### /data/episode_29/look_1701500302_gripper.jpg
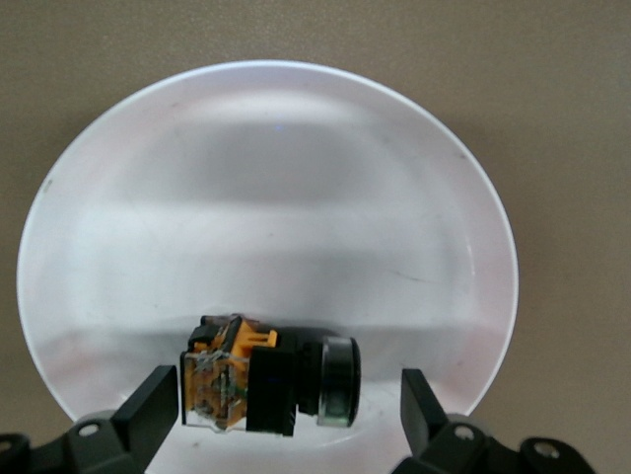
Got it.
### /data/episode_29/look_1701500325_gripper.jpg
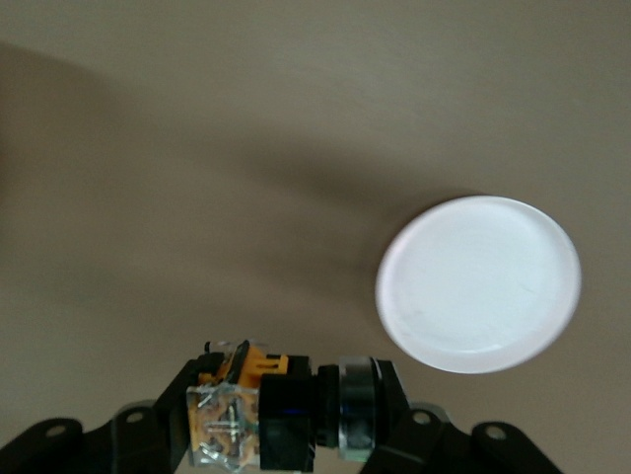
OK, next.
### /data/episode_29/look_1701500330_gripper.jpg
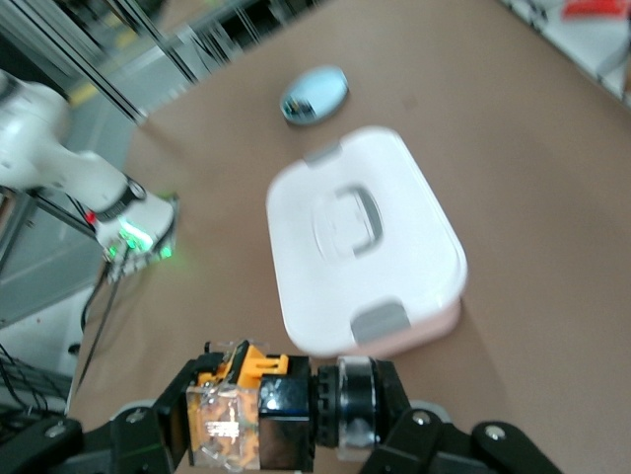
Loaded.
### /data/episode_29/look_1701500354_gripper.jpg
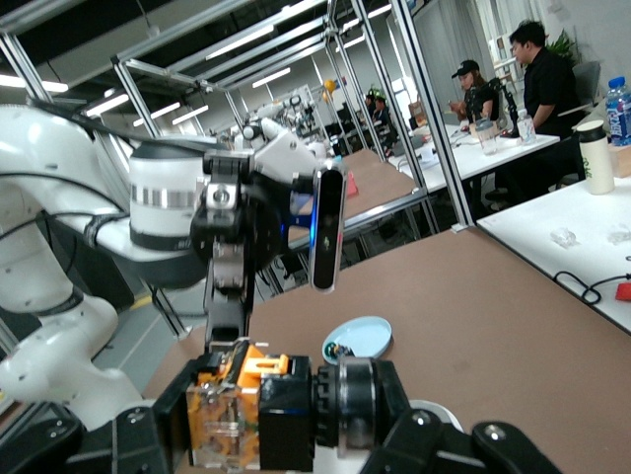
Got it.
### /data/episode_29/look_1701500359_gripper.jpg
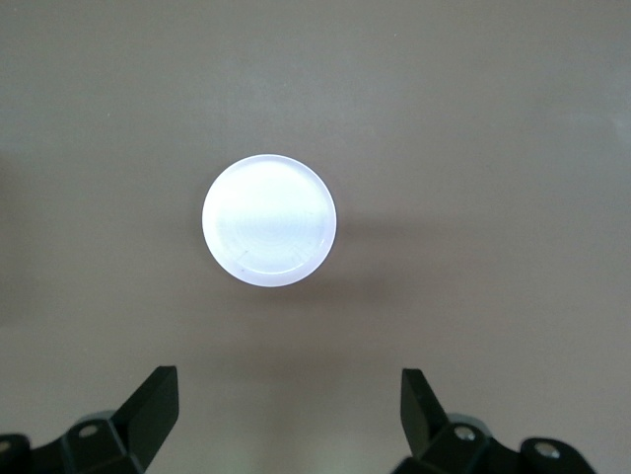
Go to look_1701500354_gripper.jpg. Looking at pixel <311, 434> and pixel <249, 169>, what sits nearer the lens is pixel <311, 434>.
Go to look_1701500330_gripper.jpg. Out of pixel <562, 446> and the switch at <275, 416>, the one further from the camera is pixel <562, 446>.
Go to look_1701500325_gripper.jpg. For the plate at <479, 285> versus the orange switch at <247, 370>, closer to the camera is the orange switch.
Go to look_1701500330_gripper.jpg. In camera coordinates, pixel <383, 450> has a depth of 3.6 inches.
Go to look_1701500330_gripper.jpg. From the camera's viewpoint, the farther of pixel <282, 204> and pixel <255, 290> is pixel <255, 290>.
